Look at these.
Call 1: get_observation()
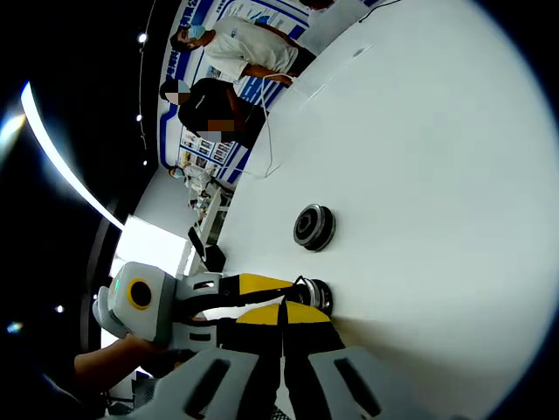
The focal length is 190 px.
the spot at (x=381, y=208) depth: 0.124 m
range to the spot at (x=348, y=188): 0.168 m
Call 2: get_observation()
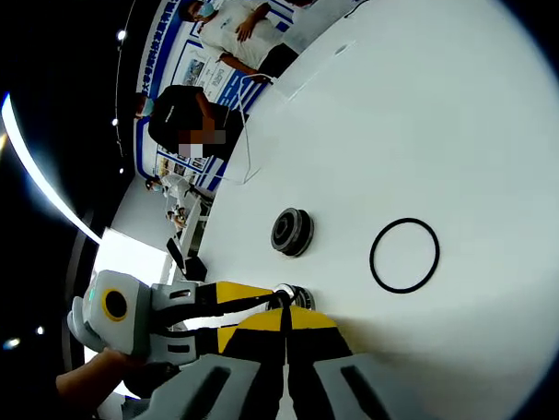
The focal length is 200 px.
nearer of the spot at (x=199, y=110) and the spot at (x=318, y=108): the spot at (x=318, y=108)
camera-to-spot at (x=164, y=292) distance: 0.152 m
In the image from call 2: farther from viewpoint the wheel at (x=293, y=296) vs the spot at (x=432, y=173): the wheel at (x=293, y=296)
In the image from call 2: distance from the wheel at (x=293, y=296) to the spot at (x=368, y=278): 0.054 m
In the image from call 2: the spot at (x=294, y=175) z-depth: 0.243 m
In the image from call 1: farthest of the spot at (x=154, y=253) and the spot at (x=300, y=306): the spot at (x=154, y=253)
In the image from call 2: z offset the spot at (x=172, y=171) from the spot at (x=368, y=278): 3.327 m
